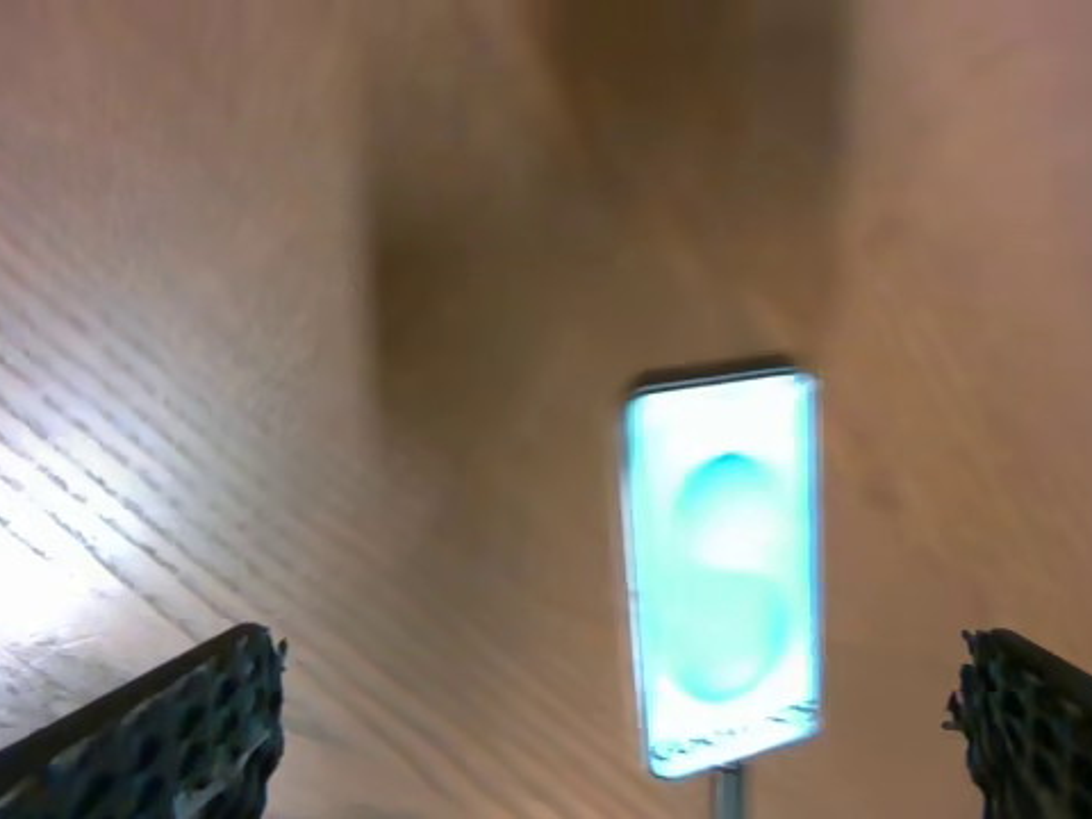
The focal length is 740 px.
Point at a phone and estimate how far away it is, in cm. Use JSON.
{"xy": [724, 567], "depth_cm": 26.3}
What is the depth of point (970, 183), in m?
0.288
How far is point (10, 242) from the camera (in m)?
0.178
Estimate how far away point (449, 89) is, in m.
0.210
